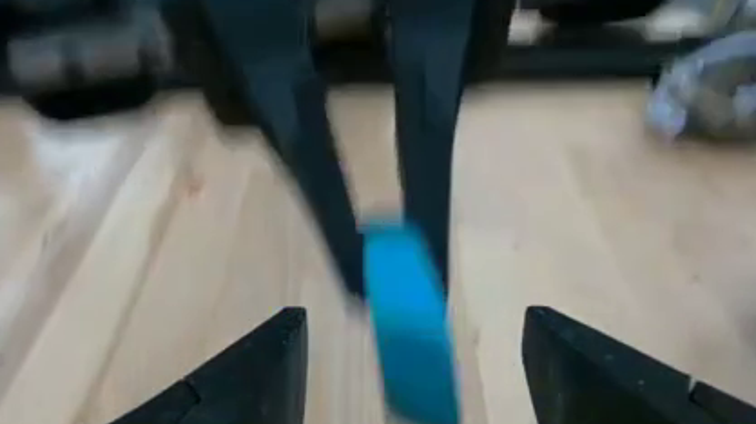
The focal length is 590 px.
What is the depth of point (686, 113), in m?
0.44
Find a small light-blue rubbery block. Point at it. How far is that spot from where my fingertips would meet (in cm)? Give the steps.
Where the fingertips would meet: at (415, 331), depth: about 10.9 cm
Small light-blue rubbery block: at (405, 289), depth: about 9.2 cm
Forward = object depth - fingertip depth = 9.2 - 10.9 = -1.7 cm
Right of the fingertips: about -0.3 cm
Down from the fingertips: about -1.0 cm
Straight-line distance = sqrt(forward^2 + right^2 + down^2) = sqrt((-1.7)^2 + (-0.3)^2 + (-1.0)^2) = 2.0 cm
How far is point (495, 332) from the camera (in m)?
0.31
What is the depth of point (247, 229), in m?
0.39
